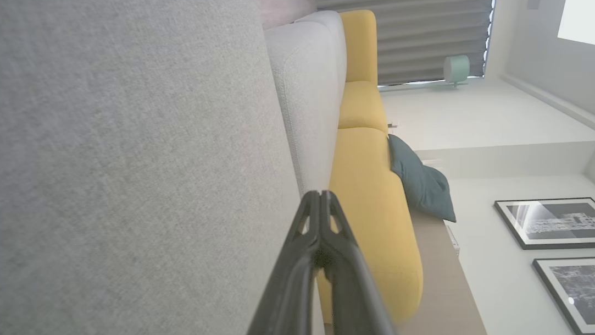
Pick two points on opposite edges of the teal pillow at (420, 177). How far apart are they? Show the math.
Real size: about 46.2 cm
Endpoints: (401, 139), (440, 218)
Size in the image = sqrt((440 - 401)^2 + (218 - 139)^2) = 88 px
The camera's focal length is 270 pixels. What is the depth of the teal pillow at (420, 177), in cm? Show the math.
Distance from the camera = focal length * real size / size in the image = 270 * 46.2 / 88 = 141.8 cm
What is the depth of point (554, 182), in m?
1.93
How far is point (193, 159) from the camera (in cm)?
18.9
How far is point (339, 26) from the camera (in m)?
2.12
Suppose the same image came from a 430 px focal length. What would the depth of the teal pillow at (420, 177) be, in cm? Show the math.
Distance from the camera = focal length * real size / size in the image = 430 * 46.2 / 88 = 225.8 cm
